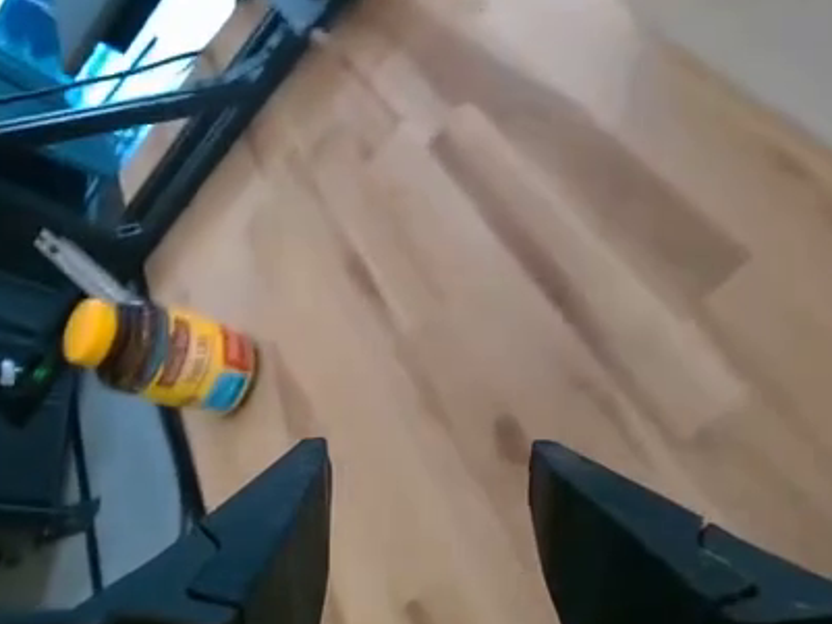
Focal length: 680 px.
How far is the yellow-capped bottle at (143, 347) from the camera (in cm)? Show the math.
Physical span ≈ 14.2 cm
Opposite edges: (69, 323), (252, 384)
Span in pixels = √((252 - 69)² + (384 - 323)²) = 193 px
Distance = focal length · physical span / span in pixels = 680 · 14.2 / 193 = 50.0 cm
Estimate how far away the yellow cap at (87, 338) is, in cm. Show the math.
Physical span ≈ 4.7 cm
Opposite edges: (78, 363), (103, 301)
Span in pixels = √((103 - 78)² + (363 - 301)²) = 67 px
Distance = focal length · physical span / span in pixels = 680 · 4.7 / 67 = 47.7 cm
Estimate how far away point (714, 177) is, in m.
0.338
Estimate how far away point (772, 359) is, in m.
0.299
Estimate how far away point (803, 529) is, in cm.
27.5
